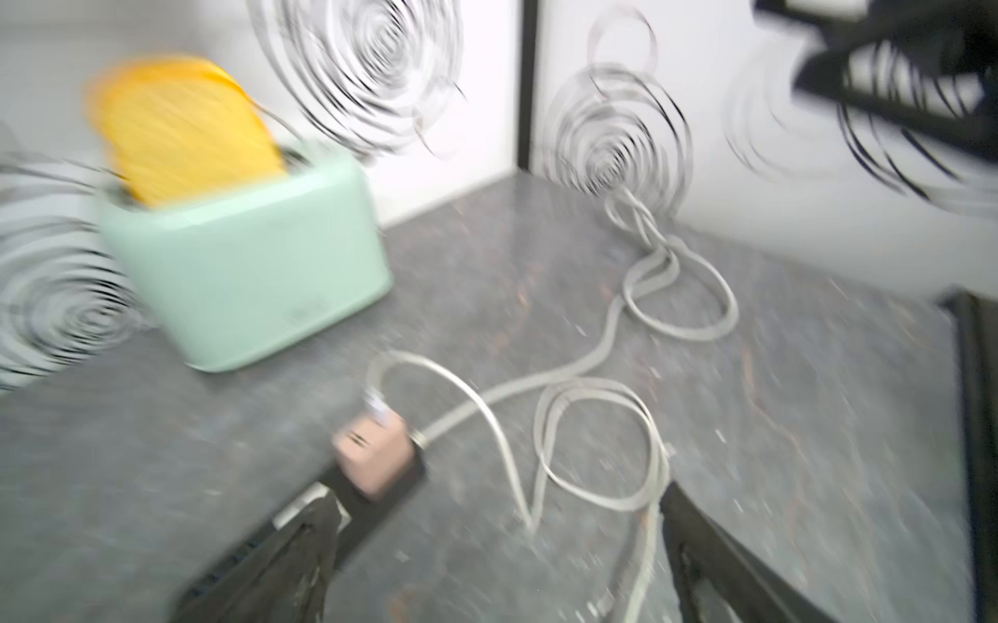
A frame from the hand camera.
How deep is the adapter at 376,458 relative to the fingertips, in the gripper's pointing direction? About 3.9 in, forward only.
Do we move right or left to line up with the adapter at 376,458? Left, that's it.
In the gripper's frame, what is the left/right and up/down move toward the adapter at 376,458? Move 3.0 in to the left and 3.6 in down.
